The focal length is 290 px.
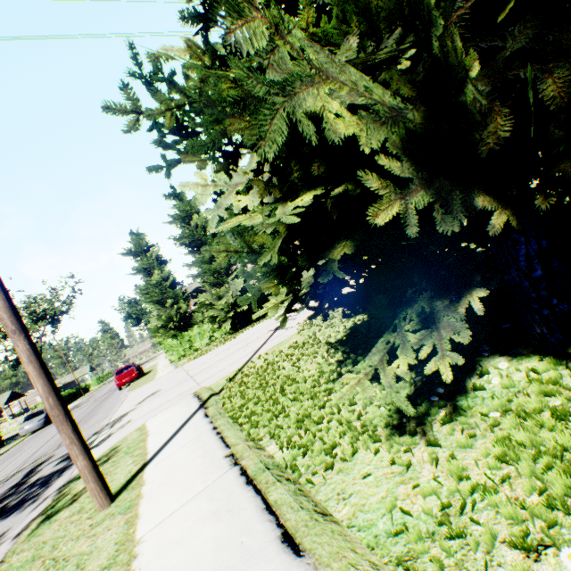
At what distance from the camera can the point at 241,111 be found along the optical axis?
1.49 meters

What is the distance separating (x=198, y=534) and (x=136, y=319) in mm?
54988

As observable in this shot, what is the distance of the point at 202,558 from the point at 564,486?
2504 mm

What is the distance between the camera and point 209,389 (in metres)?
7.86

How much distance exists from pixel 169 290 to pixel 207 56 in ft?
82.9

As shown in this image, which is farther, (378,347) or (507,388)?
(507,388)

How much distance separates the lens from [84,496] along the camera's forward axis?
4.65 meters

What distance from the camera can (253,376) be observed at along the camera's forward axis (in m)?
6.79

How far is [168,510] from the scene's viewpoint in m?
3.09

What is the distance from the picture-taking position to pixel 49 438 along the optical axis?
1525 cm

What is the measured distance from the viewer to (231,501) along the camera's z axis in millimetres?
2719

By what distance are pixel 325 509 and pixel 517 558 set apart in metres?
1.23

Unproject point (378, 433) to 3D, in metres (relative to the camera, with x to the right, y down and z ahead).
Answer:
(0.91, 1.44, 2.79)

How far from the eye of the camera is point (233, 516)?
2518 mm

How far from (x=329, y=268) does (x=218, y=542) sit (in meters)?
2.39

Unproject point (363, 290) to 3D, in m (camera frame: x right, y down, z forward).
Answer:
(0.69, 0.04, 2.53)

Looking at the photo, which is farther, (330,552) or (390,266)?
(390,266)

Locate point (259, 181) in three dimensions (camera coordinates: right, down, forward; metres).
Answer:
(-0.23, -0.92, 2.54)

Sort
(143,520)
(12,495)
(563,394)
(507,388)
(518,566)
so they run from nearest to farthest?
1. (518,566)
2. (563,394)
3. (507,388)
4. (143,520)
5. (12,495)

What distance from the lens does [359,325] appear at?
6.92m

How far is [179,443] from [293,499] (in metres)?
3.26

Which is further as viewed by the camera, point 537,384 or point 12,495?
point 12,495

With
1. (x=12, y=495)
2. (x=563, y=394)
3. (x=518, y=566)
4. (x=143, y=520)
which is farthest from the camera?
(x=12, y=495)
